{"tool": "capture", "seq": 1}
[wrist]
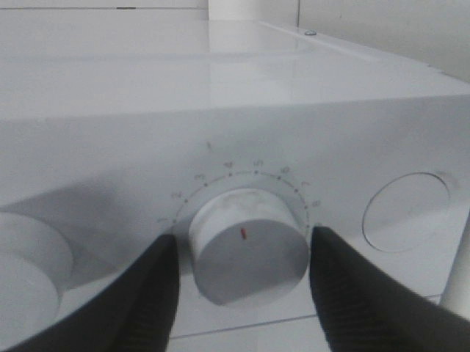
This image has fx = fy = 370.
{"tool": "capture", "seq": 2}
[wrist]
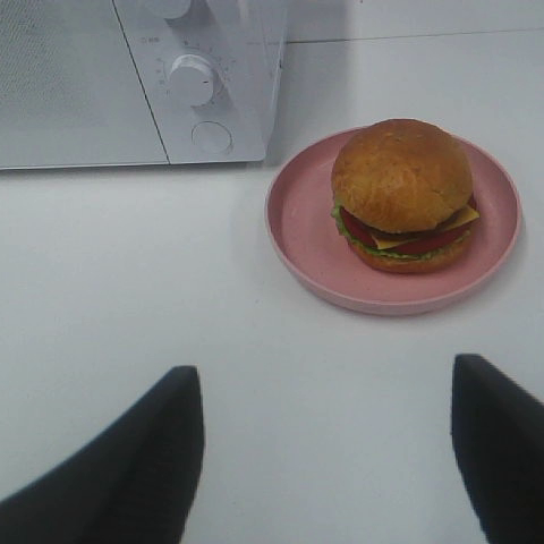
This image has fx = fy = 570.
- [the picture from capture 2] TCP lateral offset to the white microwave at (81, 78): 7 inches left
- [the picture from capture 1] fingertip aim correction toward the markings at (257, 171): 0 inches right; 1 inch up
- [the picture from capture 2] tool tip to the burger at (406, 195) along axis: 11 inches
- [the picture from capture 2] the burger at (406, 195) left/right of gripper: right
